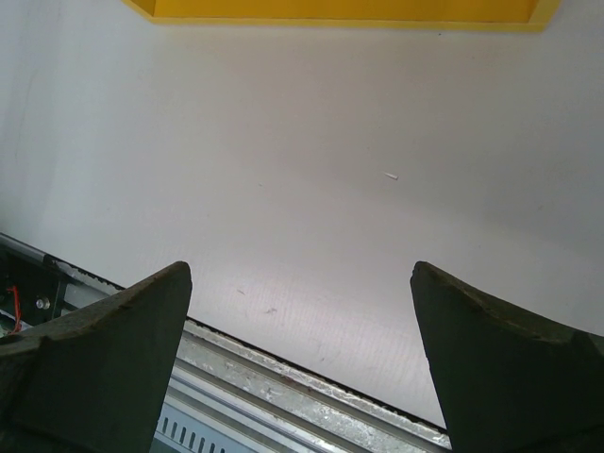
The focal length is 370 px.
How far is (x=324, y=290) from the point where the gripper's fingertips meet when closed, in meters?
0.169

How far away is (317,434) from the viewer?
1.039ft

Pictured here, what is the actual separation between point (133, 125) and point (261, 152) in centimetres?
15.0

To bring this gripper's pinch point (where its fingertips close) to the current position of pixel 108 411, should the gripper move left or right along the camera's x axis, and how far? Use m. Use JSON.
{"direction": "left", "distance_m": 0.044}

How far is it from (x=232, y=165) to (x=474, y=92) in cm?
20.9

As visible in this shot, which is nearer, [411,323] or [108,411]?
[108,411]

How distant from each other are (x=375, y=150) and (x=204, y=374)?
26.0cm

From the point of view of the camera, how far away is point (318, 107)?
1.028 ft

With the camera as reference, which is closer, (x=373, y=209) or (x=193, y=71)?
(x=373, y=209)

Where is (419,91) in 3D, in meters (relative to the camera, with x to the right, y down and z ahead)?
(0.090, -0.106, 0.287)

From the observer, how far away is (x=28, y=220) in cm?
42.6

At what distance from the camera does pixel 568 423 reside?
0.064 metres

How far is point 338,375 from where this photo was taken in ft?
1.017

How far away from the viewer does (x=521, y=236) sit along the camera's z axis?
0.265 meters

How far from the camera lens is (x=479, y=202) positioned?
0.274 m

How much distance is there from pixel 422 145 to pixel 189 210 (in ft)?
0.722

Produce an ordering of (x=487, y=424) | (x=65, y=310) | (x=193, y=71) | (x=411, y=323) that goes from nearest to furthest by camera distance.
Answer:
(x=487, y=424) → (x=411, y=323) → (x=193, y=71) → (x=65, y=310)

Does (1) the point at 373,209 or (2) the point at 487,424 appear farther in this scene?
(1) the point at 373,209

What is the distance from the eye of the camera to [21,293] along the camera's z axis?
417 mm

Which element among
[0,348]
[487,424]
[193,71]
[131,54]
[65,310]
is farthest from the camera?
[65,310]

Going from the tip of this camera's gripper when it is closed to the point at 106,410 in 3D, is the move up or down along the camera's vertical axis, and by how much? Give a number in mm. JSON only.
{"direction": "down", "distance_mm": 26}

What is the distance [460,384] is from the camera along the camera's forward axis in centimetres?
10.3

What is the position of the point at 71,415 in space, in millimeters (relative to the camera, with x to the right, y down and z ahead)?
(-47, 38, 73)

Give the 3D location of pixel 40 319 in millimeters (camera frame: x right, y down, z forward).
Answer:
(-297, 104, 408)

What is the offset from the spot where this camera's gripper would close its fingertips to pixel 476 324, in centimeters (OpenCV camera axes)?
(4.5, 0.8, -5.7)

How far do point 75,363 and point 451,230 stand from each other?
262 millimetres

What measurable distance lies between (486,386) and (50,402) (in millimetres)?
93
